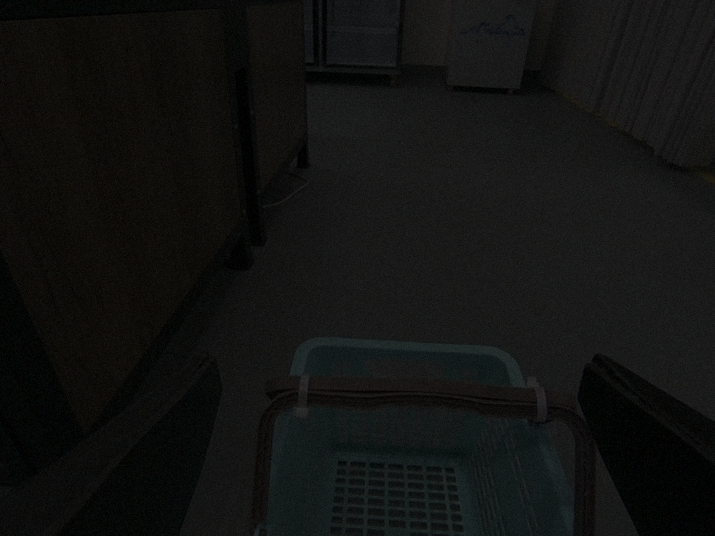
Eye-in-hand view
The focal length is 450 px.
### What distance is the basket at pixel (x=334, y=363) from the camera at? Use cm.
61.8

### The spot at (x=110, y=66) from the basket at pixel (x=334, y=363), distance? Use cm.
47.3

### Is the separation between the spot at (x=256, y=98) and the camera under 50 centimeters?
no

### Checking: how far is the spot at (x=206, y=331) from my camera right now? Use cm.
87.9

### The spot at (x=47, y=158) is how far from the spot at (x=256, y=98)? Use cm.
72.0

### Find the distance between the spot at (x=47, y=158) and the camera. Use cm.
44.8

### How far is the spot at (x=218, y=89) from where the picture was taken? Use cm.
88.3

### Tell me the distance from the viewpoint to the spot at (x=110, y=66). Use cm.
54.4

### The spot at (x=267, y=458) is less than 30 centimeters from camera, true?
no

